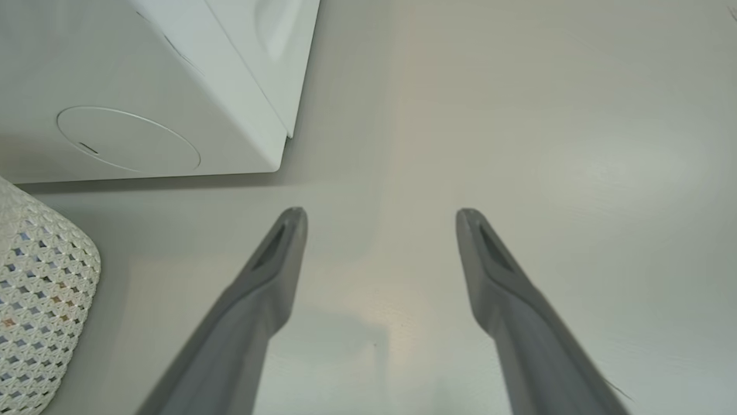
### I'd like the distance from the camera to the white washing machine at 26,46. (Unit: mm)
227 mm

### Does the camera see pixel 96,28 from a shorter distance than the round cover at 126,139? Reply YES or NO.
YES

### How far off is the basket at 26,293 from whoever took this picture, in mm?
284 mm

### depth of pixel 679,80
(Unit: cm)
36.4 cm

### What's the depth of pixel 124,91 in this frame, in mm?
263 mm

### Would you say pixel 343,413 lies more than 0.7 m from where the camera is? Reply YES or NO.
NO

